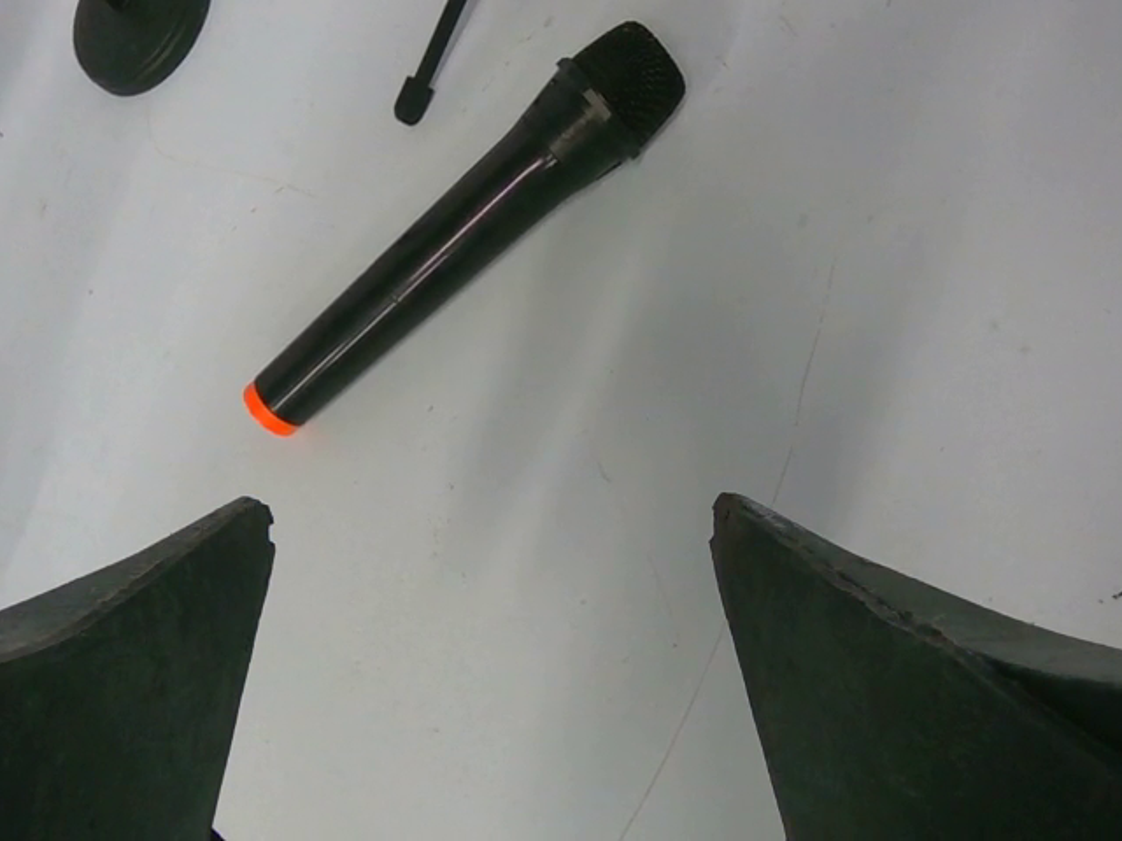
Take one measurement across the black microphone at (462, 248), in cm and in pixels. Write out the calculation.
Real size: about 23.7 cm
Endpoints: (286, 433), (660, 44)
Size in the image = sqrt((660 - 286)^2 + (433 - 44)^2) = 540 px
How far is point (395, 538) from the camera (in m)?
0.35
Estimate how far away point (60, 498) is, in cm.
45.5
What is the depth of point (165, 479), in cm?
41.9
